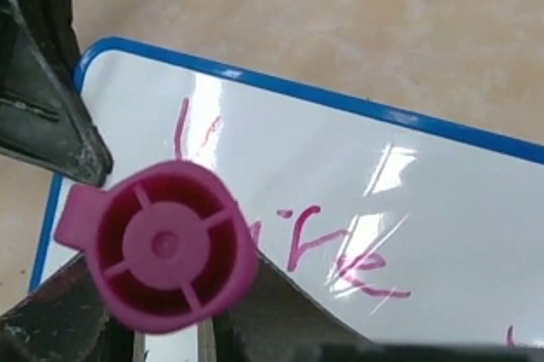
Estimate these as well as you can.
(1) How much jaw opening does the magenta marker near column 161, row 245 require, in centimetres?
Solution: roughly 1.8 centimetres
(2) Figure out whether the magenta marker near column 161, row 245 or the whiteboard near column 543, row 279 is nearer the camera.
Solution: The magenta marker is nearer.
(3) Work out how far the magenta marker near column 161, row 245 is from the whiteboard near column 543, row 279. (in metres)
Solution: It comes to 0.183 metres.
